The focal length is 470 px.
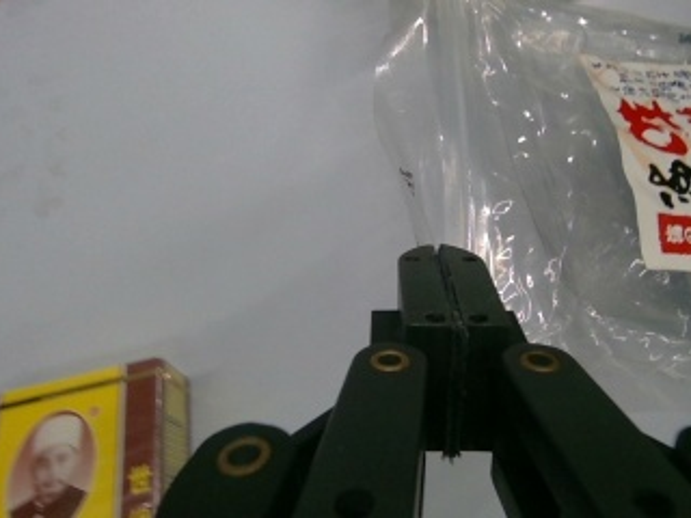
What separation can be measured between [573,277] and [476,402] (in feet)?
0.371

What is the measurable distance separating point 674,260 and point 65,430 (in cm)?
20.2

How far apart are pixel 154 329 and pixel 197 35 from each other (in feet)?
0.577

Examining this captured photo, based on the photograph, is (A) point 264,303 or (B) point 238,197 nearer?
(A) point 264,303

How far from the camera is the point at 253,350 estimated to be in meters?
0.173

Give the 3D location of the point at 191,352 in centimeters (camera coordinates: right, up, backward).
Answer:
(-5.5, -3.4, -17.5)

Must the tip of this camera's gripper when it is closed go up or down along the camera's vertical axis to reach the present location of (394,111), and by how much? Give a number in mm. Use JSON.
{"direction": "up", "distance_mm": 79}

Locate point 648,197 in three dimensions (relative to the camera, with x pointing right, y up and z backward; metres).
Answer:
(0.114, 0.023, -0.165)

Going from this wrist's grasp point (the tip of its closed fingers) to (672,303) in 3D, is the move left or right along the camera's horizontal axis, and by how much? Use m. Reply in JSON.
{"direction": "right", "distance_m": 0.099}

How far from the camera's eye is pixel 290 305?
18.0 cm

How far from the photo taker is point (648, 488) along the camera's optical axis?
0.045 metres

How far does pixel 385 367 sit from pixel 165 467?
9.9cm

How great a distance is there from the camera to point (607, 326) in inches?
6.42

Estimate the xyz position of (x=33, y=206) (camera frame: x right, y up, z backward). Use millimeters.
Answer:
(-135, 23, -217)

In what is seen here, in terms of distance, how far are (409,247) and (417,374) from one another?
0.122 metres

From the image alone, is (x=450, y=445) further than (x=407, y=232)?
No

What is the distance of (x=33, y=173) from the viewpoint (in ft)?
0.745

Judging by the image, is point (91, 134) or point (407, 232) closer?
point (407, 232)

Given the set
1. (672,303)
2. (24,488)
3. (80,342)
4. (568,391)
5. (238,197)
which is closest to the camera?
(568,391)

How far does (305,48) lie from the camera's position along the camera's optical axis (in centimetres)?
25.6

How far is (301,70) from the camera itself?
0.247m

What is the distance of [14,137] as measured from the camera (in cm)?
24.1

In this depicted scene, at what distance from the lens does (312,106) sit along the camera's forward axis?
233 mm

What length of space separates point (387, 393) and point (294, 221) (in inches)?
5.57

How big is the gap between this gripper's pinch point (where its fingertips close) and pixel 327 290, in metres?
0.075

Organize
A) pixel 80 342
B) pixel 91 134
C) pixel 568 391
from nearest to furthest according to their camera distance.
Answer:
1. pixel 568 391
2. pixel 80 342
3. pixel 91 134

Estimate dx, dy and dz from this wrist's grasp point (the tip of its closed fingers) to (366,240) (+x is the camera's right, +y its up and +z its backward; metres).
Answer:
(-0.012, 0.015, -0.079)
